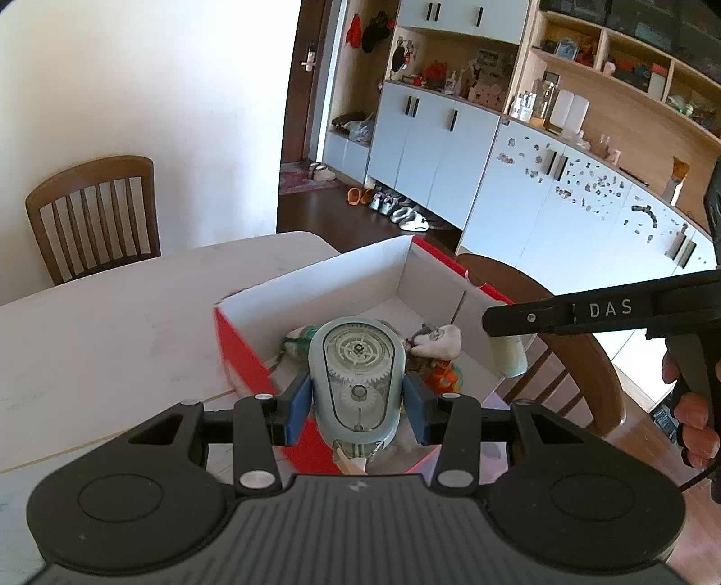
### Work out how far the point at (336, 54) is from the point at (197, 272). (in meters) A rough figure will do. Leave out the unit.
2.7

### Work out how far the point at (116, 164) is from the point at (372, 98). (in meters) A rough figure will do. Leave out the unit.
2.5

### Work out how far the point at (502, 103) is from the point at (361, 204). (in meters) A rough figure will do. Leave out the unit.
1.3

### How far is the point at (336, 54) from me, looking through this camera? (in meters) A rough figure will do. Leave out the unit.
2.3

### Tell me if the point at (372, 98) is nearer to the camera than 1.1 meters.
No

### The point at (265, 269) — depth? (in meters) A rough figure will do. Leave out the unit.
0.5

### Estimate how far from the lens the point at (197, 272) is. (in meters) A rough figure will do. Leave out the unit.
0.5

### Nearer to camera: the point at (502, 103), or the point at (361, 204)?
point at (502, 103)

